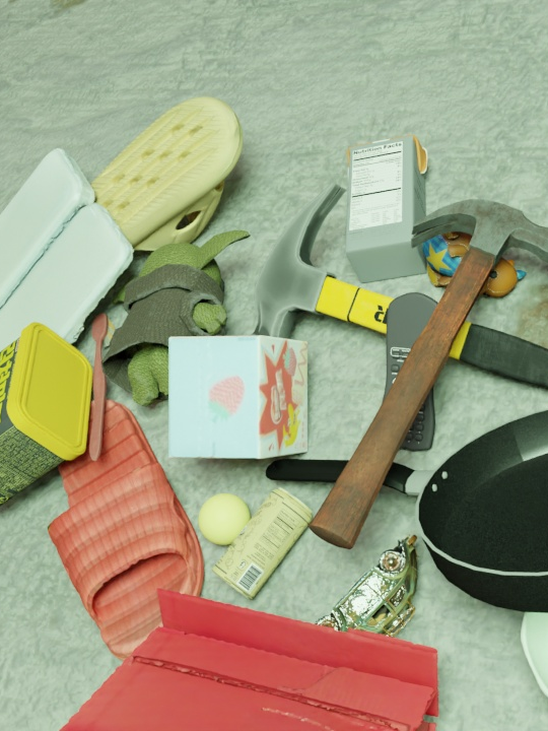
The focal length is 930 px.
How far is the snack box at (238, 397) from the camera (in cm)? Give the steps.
Endpoints: (168, 397), (308, 397)
True size ≈ 11.0 cm
Size in the image = 308 - 168 = 140 px
Depth = focal length * true size / size in the image = 930 * 11.0 / 140 = 73.1 cm
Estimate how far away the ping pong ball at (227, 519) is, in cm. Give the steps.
Endpoints: (239, 496), (206, 539)
True size ≈ 4.2 cm
Size in the image = sqrt((239 - 206)^2 + (539 - 496)^2) = 54 px
Depth = focal length * true size / size in the image = 930 * 4.2 / 54 = 72.3 cm
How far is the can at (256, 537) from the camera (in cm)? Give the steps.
Endpoints: (297, 498), (230, 586)
True size ≈ 8.4 cm
Size in the image = sqrt((297 - 230)^2 + (586 - 498)^2) = 111 px
Depth = focal length * true size / size in the image = 930 * 8.4 / 111 = 70.4 cm
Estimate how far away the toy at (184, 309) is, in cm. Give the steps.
Endpoints: (242, 230), (120, 385)
True size ≈ 17.3 cm
Size in the image = sqrt((242 - 120)^2 + (385 - 230)^2) = 197 px
Depth = focal length * true size / size in the image = 930 * 17.3 / 197 = 81.7 cm
